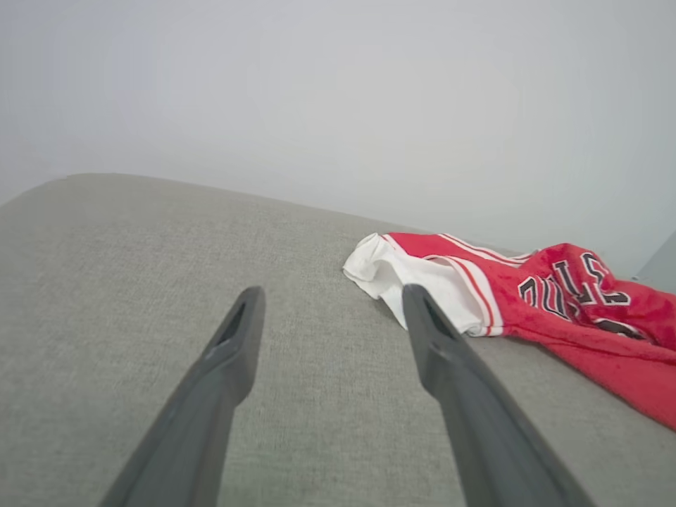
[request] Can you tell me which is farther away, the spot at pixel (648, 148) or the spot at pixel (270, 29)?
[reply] the spot at pixel (648, 148)
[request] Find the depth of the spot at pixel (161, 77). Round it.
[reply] 0.46 m
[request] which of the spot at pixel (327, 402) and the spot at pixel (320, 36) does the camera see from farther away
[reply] the spot at pixel (320, 36)
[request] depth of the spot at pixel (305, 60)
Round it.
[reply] 0.46 m
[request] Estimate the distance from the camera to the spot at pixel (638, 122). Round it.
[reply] 0.53 m
